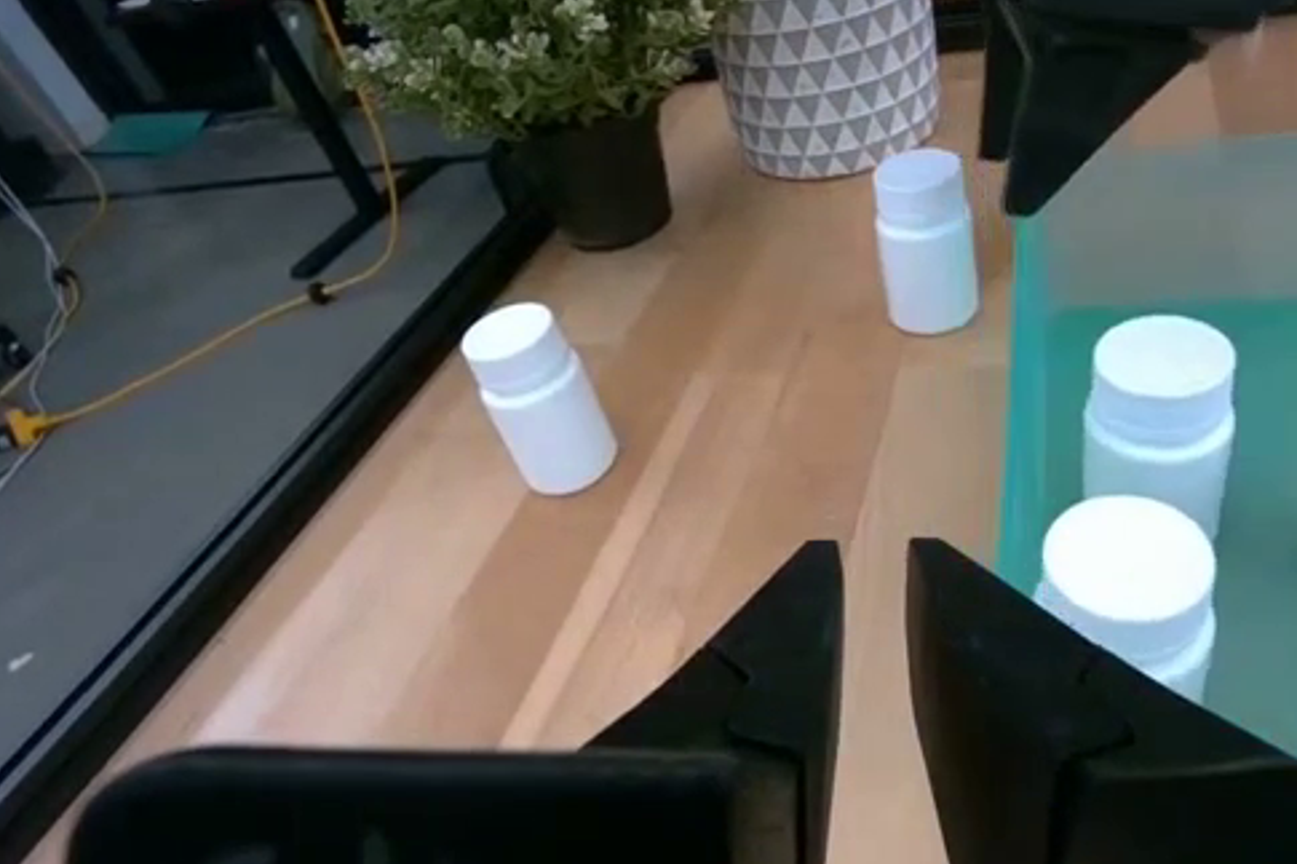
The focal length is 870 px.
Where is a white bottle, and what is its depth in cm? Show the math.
Location: (522, 359)
Edges: (496, 310), (584, 487)
Apparent size = √((584 − 496)² + (487 − 310)²) = 198 px
True size ≈ 7.8 cm
Depth = focal length × true size ÷ apparent size = 870 × 7.8 ÷ 198 = 34.3 cm
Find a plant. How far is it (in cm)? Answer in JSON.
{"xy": [536, 33], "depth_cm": 38.2}
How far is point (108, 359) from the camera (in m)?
2.707
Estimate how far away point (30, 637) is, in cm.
181.3
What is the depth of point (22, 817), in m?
0.280
